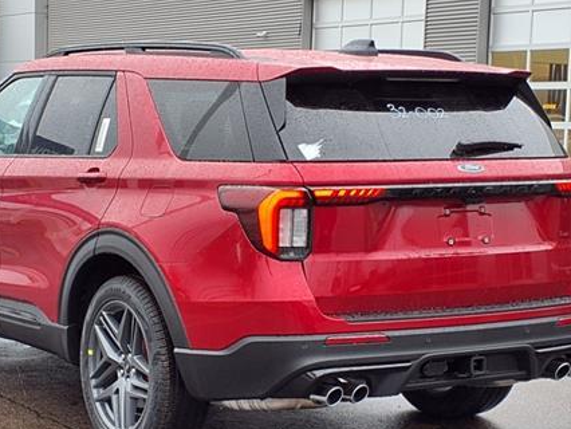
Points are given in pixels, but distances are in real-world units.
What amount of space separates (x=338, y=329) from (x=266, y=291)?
1.01ft

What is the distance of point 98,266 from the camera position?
5.40 metres

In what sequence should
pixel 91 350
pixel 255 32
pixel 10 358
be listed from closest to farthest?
pixel 91 350, pixel 10 358, pixel 255 32

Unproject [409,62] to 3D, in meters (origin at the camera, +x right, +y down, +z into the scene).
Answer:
(0.55, -0.67, 5.32)

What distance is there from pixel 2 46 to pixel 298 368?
3454cm

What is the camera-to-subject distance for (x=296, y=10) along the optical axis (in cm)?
2591

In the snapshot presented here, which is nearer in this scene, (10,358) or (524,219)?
(524,219)

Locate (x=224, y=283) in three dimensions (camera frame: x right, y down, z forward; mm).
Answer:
(-236, 267, 4628)

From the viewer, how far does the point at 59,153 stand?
226 inches

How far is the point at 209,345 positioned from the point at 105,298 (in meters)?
0.79

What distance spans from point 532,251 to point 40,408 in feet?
8.63

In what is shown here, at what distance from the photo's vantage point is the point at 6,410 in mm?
5974

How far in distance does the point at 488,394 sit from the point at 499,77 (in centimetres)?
162

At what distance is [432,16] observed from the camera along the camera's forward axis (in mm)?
22580

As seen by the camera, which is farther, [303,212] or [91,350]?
[91,350]

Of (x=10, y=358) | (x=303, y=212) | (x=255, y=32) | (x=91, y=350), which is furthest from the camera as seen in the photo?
(x=255, y=32)

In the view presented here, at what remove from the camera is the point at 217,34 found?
28625mm

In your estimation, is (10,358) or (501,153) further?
(10,358)

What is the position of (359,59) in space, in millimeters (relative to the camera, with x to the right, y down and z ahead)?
(321, -670, 5214)

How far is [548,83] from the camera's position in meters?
20.9

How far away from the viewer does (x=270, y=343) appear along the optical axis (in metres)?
4.52

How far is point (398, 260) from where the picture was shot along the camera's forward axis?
464 centimetres

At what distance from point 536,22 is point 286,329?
56.9 feet
